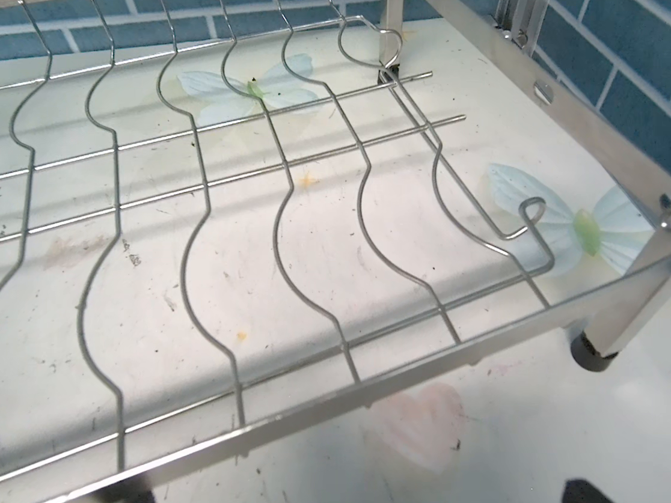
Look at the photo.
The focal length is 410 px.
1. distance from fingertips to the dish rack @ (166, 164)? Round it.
about 22cm
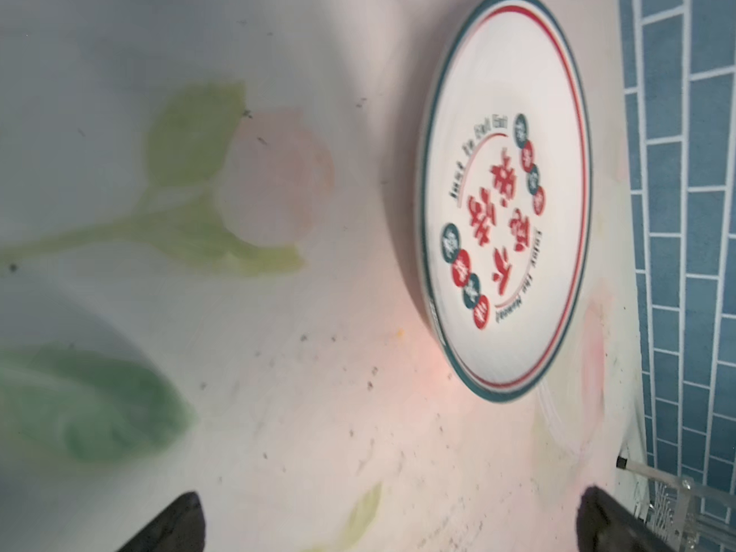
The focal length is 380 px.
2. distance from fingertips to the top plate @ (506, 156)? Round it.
about 20cm
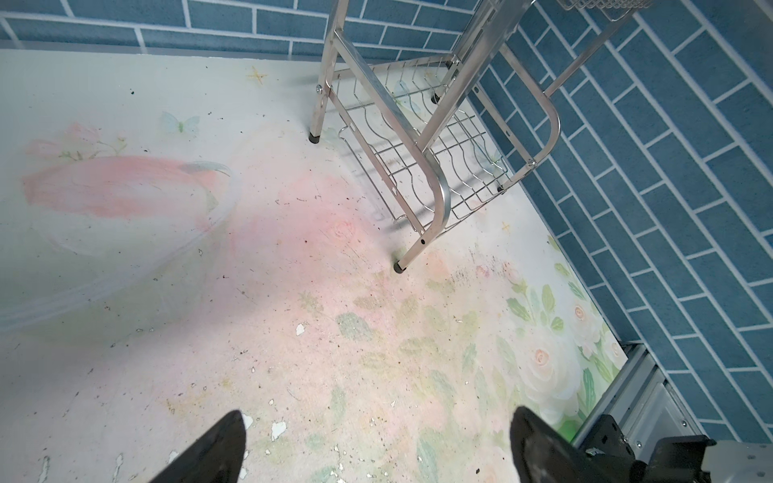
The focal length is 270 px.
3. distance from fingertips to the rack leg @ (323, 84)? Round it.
about 35cm
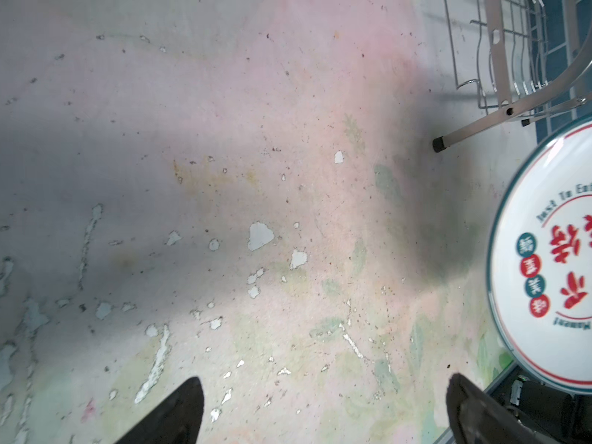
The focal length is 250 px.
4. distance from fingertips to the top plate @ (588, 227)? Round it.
about 23cm
